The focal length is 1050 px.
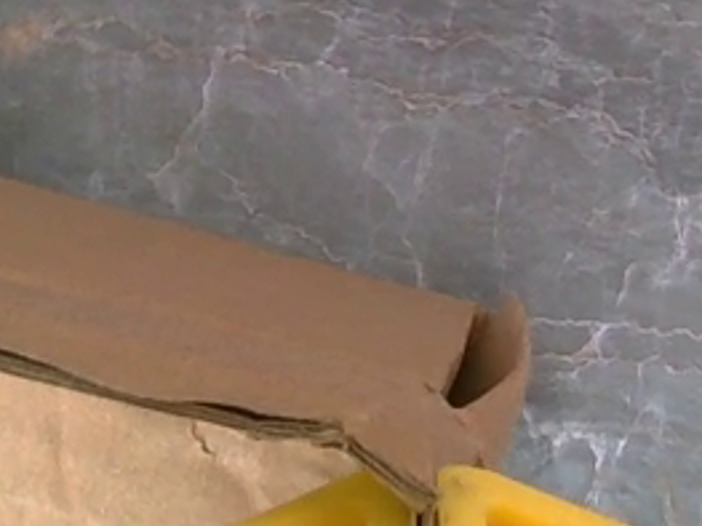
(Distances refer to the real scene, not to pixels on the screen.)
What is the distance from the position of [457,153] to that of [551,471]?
0.095 meters

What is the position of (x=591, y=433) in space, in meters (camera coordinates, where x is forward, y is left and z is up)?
(0.301, -0.069, -0.048)

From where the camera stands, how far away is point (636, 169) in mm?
302

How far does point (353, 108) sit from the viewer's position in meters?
0.312

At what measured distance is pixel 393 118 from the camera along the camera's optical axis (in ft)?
1.020

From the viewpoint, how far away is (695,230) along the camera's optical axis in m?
0.300

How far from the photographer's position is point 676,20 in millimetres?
302

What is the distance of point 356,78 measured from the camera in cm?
31.3

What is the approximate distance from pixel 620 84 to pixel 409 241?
0.258ft

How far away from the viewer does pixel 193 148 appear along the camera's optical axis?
31.7cm

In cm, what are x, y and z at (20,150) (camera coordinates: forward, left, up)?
(32.3, 10.0, 3.5)

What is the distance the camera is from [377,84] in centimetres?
31.2

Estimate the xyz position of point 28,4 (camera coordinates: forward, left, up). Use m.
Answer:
(0.325, 0.101, 0.081)

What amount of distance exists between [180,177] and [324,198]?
0.044 m

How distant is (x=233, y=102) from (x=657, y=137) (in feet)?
0.419

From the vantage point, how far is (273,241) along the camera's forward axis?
31.3 centimetres
